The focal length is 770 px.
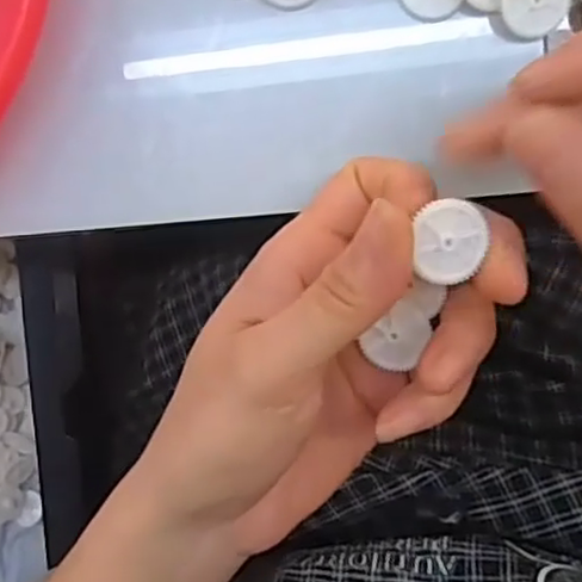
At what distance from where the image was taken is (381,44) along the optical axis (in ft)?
0.834

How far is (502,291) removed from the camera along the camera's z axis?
206mm

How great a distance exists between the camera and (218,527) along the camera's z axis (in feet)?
0.778

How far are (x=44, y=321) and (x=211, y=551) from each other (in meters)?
0.187

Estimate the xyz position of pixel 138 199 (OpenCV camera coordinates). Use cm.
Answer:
(-5.6, -3.3, 27.3)

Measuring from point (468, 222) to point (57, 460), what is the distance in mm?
274

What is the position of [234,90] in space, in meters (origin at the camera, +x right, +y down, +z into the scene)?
(-0.020, -0.070, 0.259)

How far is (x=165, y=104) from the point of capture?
0.258 meters

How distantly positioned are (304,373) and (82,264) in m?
0.284

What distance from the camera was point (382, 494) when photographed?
30.9 cm

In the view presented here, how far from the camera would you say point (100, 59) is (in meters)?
0.252

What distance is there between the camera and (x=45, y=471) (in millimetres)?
389

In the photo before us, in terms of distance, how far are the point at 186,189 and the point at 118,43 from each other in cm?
5.6

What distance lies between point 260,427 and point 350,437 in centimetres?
4.7

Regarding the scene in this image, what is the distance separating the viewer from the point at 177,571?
0.804 feet

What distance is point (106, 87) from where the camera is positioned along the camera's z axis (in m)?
0.255

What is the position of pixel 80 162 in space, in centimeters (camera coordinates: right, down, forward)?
(-7.5, -4.6, 26.3)
